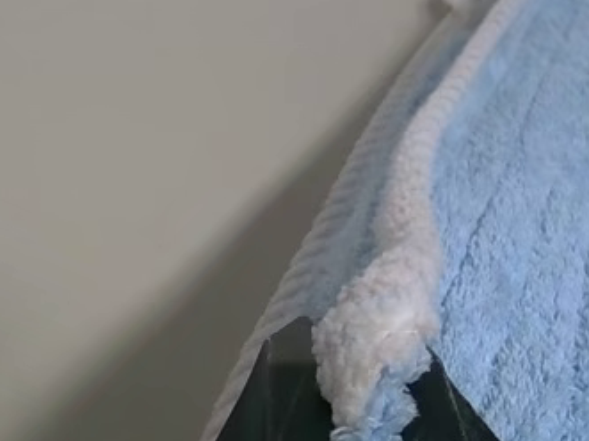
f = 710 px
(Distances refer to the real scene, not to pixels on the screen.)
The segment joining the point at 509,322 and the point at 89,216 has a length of 90 millimetres.
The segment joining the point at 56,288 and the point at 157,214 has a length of 29 millimetres.
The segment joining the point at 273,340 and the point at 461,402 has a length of 21 millimetres.
